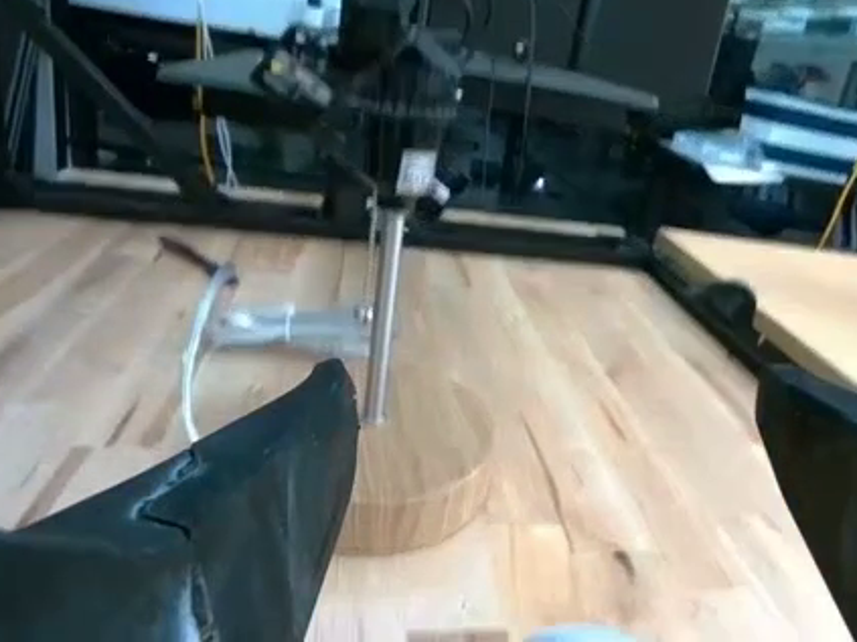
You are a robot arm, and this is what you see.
Could you estimate how far the wooden disc is from the fingertips of the gripper? In mm, please.
Answer: roughly 253 millimeters
